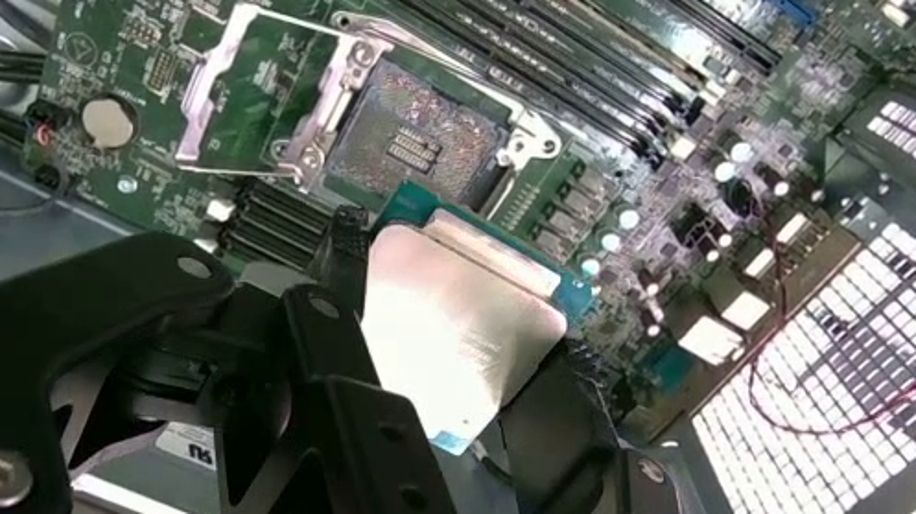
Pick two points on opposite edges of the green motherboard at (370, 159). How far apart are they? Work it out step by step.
Real span ≈ 33.0 cm
Endpoints: (28, 159), (824, 159)
Span in the image = 824 - 28 = 796 px
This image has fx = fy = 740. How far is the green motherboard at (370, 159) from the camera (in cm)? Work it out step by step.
Depth = focal length * real span / span in the image = 740 * 33.0 / 796 = 30.7 cm
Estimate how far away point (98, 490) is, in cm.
20.8
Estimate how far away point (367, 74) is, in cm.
27.9
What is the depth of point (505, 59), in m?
0.277
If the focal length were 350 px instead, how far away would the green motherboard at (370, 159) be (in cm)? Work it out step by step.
Depth = focal length * real span / span in the image = 350 * 33.0 / 796 = 14.5 cm
